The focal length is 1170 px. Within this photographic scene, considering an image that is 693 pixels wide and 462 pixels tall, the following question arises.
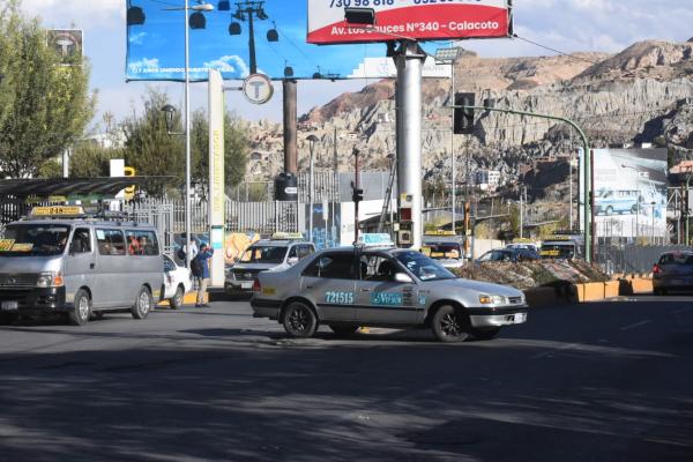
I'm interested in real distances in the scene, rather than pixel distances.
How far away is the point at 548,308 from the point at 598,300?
20.5 feet

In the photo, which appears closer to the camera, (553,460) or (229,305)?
(553,460)

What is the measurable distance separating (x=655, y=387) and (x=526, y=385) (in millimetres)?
1509

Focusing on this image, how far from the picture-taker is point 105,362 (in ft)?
53.7

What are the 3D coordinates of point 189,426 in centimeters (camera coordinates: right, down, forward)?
(-142, 177, 1054)

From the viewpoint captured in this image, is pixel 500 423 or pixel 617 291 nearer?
pixel 500 423

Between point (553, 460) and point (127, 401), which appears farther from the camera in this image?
point (127, 401)

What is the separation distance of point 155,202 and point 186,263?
4.47m

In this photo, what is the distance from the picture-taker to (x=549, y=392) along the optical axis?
43.0ft

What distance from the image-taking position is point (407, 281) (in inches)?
755

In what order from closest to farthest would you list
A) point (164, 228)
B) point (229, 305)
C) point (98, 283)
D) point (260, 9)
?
point (98, 283), point (229, 305), point (164, 228), point (260, 9)

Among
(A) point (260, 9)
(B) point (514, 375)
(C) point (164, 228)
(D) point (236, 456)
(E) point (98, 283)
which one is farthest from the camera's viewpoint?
(A) point (260, 9)

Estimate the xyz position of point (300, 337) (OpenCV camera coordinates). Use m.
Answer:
(-0.78, 1.82, 19.88)

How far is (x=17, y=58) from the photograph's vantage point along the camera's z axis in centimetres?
3950

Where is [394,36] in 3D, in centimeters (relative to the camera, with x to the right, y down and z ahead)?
(139, -563, 3372)

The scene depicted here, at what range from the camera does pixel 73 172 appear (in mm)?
65812

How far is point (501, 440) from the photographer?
33.0 ft

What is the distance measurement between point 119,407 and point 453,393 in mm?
3708

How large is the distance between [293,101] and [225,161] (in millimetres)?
16599

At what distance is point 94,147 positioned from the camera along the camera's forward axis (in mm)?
69500

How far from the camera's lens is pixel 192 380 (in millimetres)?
14055

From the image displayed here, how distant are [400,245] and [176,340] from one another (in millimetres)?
9317

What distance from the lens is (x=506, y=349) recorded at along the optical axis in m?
18.2
